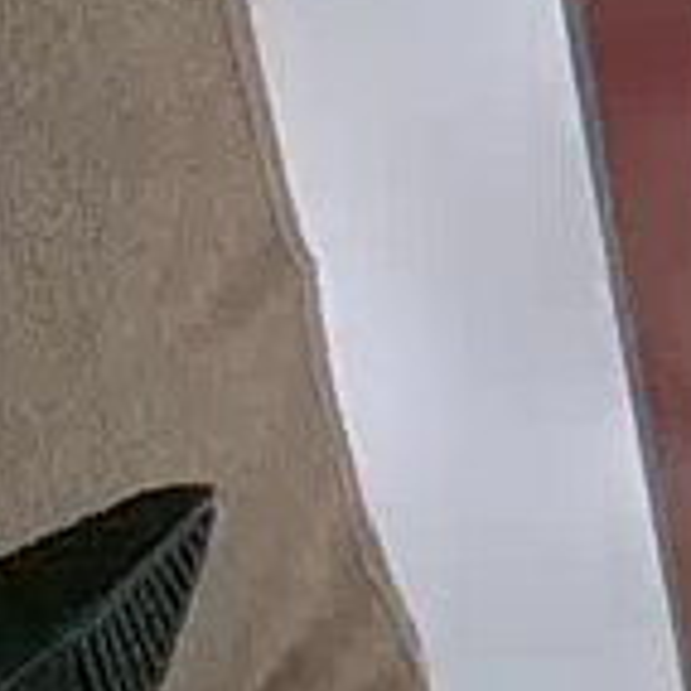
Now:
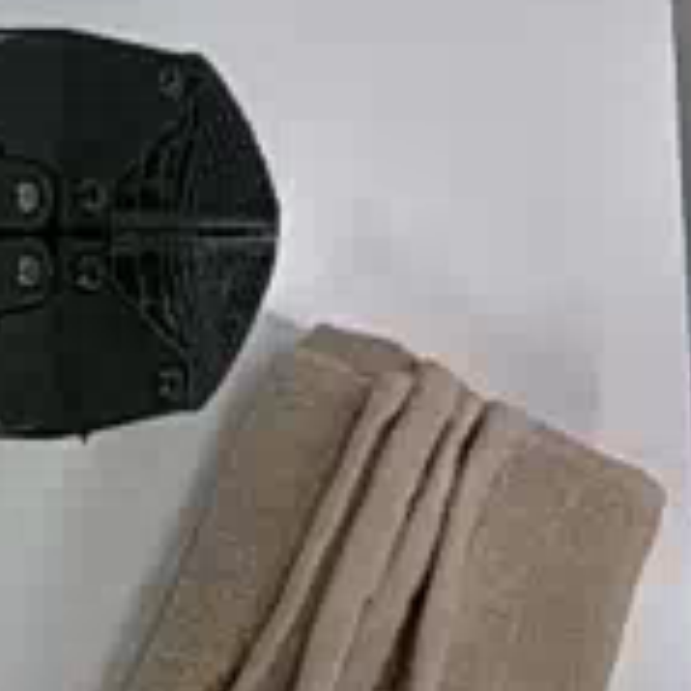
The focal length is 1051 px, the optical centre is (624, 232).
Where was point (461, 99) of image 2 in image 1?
out of view
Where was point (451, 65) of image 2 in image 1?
out of view
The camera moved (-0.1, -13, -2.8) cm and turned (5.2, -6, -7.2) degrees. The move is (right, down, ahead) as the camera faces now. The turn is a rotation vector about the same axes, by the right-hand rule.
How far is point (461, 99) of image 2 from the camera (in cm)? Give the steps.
In image 1: out of view, so can't triangulate
Estimated depth: about 37.2 cm
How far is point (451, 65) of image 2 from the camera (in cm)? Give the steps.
In image 1: out of view, so can't triangulate
Estimated depth: about 36.6 cm
